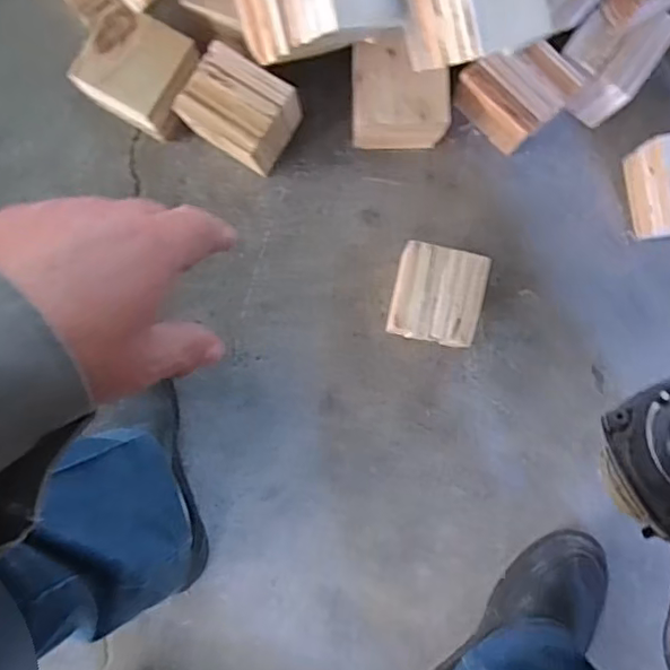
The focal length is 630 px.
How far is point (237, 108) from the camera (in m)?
0.629
